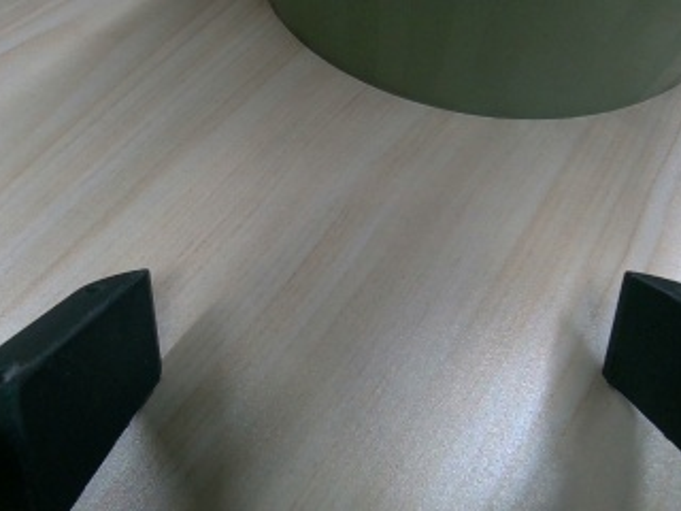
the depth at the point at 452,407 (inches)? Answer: Close to 3.7 inches.
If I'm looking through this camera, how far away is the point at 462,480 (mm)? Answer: Depth: 89 millimeters.
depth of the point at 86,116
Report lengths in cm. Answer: Looks like 12.9 centimeters.
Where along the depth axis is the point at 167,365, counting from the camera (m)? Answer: I'd say 0.098 meters.
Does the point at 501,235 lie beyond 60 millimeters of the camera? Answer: Yep
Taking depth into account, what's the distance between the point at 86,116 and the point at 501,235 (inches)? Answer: Around 4.6 inches, point to point.
